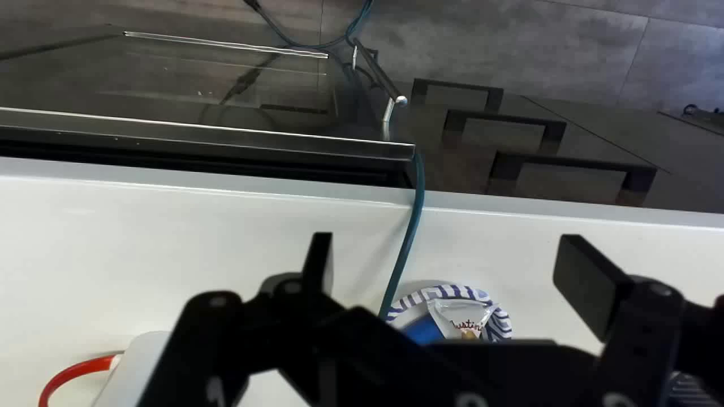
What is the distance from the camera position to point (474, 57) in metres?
1.64

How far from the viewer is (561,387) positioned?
0.08 m

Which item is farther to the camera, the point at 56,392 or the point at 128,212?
the point at 56,392

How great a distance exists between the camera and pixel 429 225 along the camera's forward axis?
1.324 ft

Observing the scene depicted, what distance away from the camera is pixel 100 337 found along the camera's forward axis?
1.385 feet

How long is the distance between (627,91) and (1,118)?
6.637 feet

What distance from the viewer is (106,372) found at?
0.44m

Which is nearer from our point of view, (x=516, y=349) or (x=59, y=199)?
(x=516, y=349)

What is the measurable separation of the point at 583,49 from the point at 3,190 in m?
1.87

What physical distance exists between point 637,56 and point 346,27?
1.19m

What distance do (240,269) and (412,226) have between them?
0.17m

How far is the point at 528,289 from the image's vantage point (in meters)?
0.45

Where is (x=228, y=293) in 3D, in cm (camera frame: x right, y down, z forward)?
(-3.6, 2.3, 10.9)

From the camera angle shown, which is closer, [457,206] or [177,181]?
[177,181]

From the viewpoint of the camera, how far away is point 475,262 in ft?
1.40

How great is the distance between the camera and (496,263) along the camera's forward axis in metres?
0.43

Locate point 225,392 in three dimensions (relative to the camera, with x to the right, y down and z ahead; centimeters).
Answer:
(-3.1, 4.2, 9.2)
